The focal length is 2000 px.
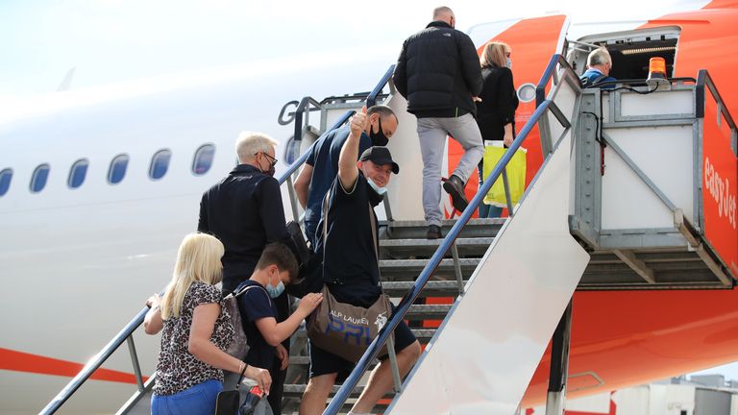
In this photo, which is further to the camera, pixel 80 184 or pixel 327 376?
pixel 80 184

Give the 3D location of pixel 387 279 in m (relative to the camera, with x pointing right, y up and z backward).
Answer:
(0.11, -0.42, -11.67)

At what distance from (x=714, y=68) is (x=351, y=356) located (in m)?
6.67

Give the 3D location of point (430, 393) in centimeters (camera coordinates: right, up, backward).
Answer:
(27, -81, -870)

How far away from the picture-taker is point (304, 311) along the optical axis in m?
8.34

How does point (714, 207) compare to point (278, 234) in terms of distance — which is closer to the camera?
point (278, 234)

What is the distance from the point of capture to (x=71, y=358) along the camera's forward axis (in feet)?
61.9

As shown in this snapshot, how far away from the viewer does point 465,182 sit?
11547mm

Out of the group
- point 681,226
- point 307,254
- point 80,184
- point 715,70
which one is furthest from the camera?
point 80,184

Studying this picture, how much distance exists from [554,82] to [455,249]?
3251 mm

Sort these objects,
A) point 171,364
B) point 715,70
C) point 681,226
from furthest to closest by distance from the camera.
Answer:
point 715,70, point 681,226, point 171,364

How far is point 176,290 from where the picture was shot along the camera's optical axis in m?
7.89

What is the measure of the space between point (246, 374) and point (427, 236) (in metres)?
3.68

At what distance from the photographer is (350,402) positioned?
11.5 metres

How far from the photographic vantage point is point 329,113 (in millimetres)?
13953

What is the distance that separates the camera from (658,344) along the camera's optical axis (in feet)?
48.8

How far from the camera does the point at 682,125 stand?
11.9 meters

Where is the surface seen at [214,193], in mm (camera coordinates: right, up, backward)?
(-724, 65, -9375)

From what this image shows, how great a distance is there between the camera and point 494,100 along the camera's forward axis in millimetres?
13102

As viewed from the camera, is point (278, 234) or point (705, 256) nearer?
point (278, 234)

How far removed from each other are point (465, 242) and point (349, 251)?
208 centimetres

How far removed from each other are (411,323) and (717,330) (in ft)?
10.2

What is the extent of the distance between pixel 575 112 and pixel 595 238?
0.87 m
